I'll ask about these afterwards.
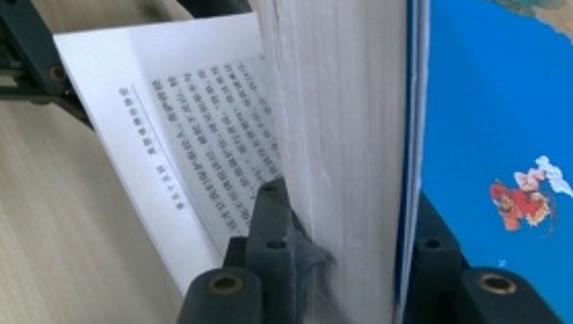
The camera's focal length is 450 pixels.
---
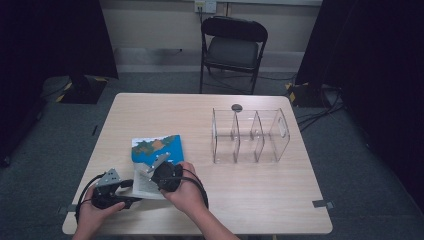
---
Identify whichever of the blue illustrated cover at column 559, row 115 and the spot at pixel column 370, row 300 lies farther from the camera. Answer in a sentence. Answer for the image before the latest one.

Seen from the camera, of the blue illustrated cover at column 559, row 115 and the spot at pixel column 370, row 300 the further one is the blue illustrated cover at column 559, row 115.

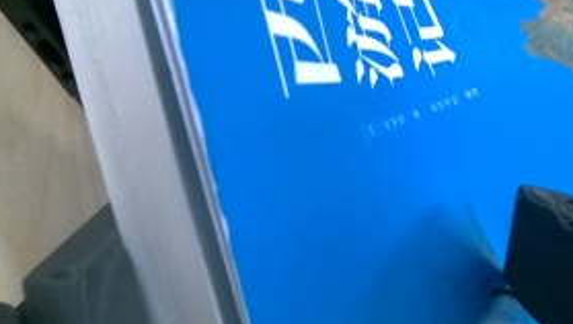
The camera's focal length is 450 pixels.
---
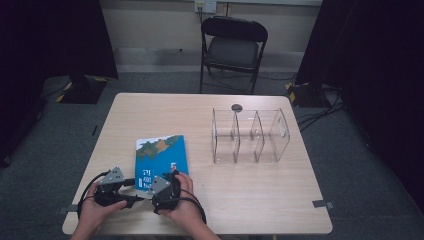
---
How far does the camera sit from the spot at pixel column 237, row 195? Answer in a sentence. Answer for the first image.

The spot at pixel column 237, row 195 sits 13.8 cm from the camera.

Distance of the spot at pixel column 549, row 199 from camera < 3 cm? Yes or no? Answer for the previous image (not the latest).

No

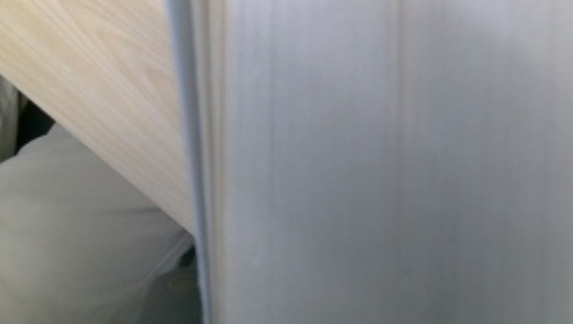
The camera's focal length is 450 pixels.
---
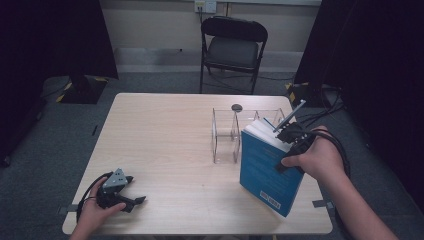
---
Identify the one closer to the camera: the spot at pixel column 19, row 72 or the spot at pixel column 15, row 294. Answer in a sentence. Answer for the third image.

Between the spot at pixel column 19, row 72 and the spot at pixel column 15, row 294, the lens is nearest to the spot at pixel column 15, row 294.

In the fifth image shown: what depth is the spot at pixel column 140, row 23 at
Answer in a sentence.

The depth at the spot at pixel column 140, row 23 is 31.5 cm.

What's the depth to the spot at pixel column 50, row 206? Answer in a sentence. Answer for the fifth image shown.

The spot at pixel column 50, row 206 is at a depth of 40.5 cm.

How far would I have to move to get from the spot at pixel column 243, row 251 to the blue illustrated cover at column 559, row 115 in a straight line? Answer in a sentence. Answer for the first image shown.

The 3D distance between the spot at pixel column 243, row 251 and the blue illustrated cover at column 559, row 115 comes to 19.6 cm.

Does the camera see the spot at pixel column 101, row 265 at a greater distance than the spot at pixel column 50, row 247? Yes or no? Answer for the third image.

No

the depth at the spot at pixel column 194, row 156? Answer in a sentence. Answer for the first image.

Along the camera's viewing axis, the spot at pixel column 194, row 156 is 14.1 cm out.

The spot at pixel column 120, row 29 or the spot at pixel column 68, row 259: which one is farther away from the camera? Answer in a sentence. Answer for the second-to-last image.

Of the spot at pixel column 120, row 29 and the spot at pixel column 68, row 259, the more remote from the camera is the spot at pixel column 68, row 259.

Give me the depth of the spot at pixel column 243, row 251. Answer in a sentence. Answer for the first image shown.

The camera sees the spot at pixel column 243, row 251 at a depth of 8.5 cm.

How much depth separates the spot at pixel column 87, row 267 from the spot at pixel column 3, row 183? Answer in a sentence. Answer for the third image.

The depth of the spot at pixel column 3, row 183 exceeds that of the spot at pixel column 87, row 267 by 4.8 cm.

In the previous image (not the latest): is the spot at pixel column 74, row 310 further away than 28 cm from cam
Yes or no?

Yes

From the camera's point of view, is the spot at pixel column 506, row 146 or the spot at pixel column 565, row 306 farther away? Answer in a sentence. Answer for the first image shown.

As for the spot at pixel column 565, row 306 and the spot at pixel column 506, row 146, the farther away is the spot at pixel column 506, row 146.

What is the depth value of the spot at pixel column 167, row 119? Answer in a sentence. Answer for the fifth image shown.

Relative to the camera, the spot at pixel column 167, row 119 sits at a depth of 31.7 cm.

